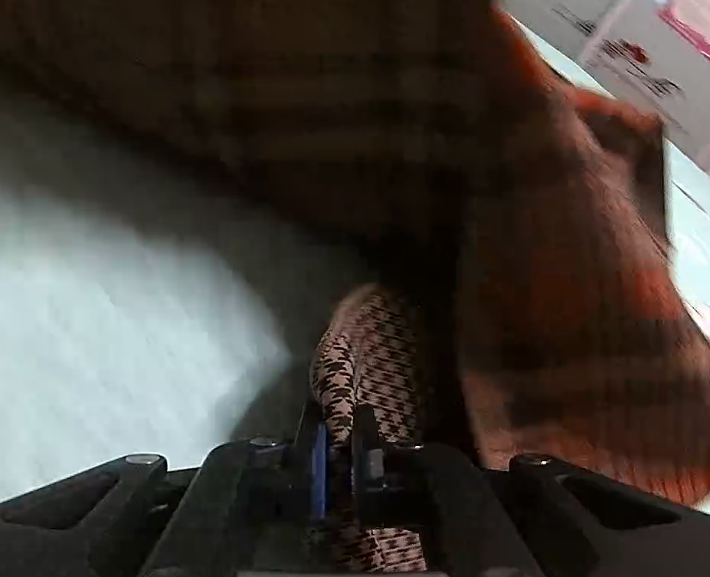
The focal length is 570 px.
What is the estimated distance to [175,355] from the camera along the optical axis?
0.578 feet

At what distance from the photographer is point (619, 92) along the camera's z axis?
2121 mm

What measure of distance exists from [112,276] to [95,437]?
62 mm

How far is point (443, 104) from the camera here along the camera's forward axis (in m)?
0.21

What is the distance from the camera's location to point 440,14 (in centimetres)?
18.5

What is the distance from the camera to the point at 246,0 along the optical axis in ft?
0.62

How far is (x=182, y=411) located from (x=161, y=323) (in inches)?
1.31

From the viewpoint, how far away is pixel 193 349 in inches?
7.15

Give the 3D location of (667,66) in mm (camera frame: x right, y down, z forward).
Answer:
(1291, -911, 1980)

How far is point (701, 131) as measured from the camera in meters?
2.02

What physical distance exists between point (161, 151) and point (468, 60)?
13.9 centimetres

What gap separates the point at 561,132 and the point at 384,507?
15.6cm

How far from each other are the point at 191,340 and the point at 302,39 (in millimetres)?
114

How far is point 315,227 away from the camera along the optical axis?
10.35 inches

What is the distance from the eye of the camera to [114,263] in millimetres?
187

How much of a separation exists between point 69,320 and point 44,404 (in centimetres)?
3.1

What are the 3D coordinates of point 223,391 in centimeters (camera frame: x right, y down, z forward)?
(-4.2, 3.3, 17.7)

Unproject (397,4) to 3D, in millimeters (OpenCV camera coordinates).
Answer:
(15, -100, 185)
